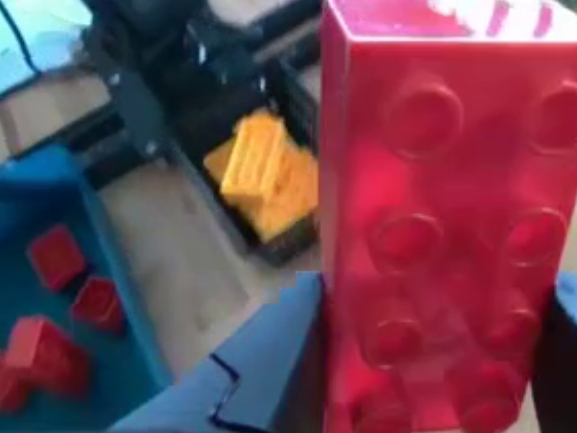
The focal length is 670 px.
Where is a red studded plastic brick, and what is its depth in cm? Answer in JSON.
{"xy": [46, 358], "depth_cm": 42.9}
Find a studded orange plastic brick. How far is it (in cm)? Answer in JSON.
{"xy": [259, 130], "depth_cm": 51.6}
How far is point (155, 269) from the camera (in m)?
0.517
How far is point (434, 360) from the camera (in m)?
0.094
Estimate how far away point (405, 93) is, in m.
0.074
